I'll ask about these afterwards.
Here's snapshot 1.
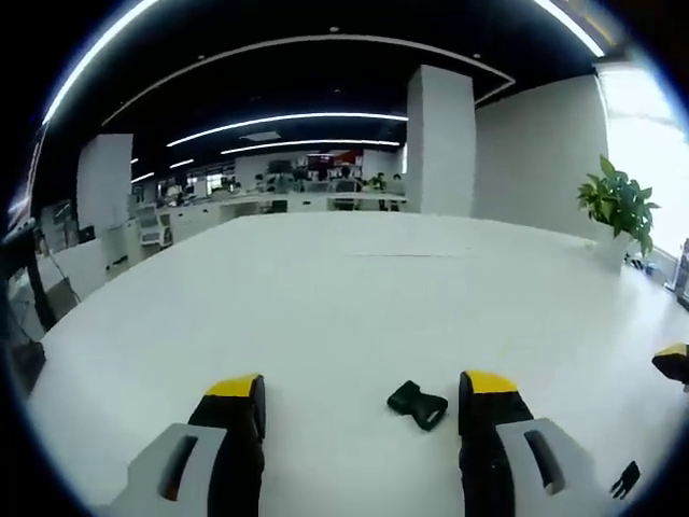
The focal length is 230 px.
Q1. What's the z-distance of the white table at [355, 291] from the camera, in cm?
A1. 23.0 centimeters

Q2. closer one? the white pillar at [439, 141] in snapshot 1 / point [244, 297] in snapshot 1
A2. Point [244, 297] in snapshot 1

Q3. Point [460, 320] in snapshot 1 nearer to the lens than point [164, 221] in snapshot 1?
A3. Yes

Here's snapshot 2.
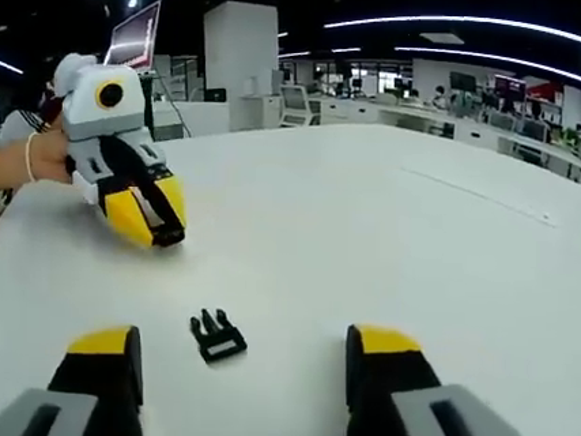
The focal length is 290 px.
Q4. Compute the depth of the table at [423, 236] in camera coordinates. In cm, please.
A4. 25.9 centimeters

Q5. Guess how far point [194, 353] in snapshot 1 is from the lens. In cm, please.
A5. 12.8 centimeters

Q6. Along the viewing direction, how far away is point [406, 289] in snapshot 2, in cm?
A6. 18.3 centimeters

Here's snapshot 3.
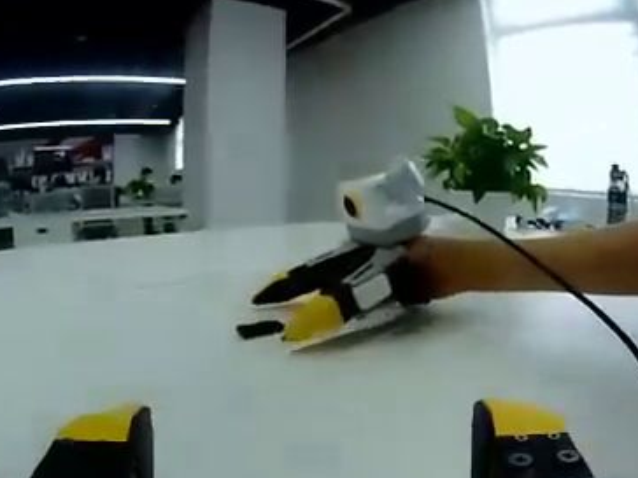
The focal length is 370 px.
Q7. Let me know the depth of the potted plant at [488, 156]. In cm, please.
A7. 91.2 centimeters

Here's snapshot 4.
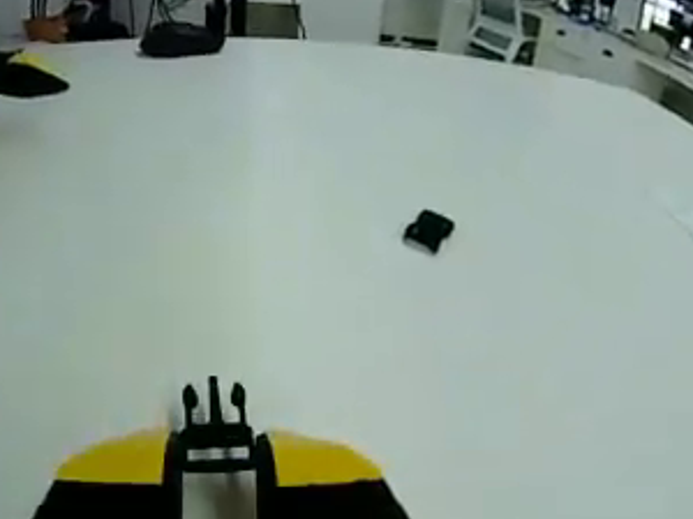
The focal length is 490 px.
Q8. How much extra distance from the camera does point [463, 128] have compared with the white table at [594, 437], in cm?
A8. 28.0 centimeters

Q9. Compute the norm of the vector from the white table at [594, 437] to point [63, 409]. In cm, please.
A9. 20.1 centimeters

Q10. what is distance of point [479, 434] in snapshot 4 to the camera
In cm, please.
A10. 16.6 centimeters

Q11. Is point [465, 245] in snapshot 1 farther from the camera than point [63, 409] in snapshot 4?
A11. Yes

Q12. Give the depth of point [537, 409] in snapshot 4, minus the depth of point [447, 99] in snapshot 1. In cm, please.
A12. -188.3 centimeters

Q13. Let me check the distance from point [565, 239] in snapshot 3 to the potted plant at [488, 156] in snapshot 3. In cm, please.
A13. 71.9 centimeters

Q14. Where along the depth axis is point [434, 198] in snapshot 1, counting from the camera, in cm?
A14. 255.1 centimeters

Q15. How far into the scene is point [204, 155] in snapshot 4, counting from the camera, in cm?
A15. 29.8 centimeters

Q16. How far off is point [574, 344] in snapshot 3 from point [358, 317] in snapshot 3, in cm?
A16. 19.9 centimeters

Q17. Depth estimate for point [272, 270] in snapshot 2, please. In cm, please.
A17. 19.6 centimeters

